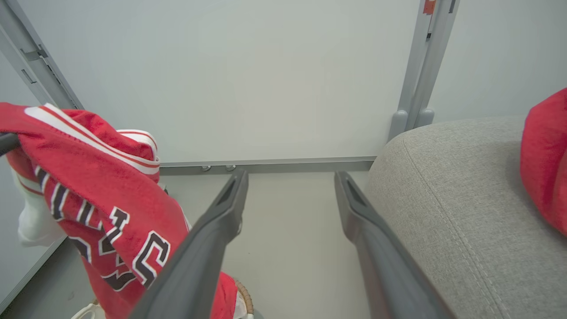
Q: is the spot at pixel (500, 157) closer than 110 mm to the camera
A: nope
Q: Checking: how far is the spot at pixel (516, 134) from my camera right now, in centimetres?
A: 26.8 cm
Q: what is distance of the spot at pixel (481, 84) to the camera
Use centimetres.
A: 52.3 cm
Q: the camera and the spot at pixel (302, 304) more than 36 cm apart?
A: yep
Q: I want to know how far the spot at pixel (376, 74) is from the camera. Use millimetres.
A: 533 mm
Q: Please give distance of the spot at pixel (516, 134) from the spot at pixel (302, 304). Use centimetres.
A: 46.7 cm
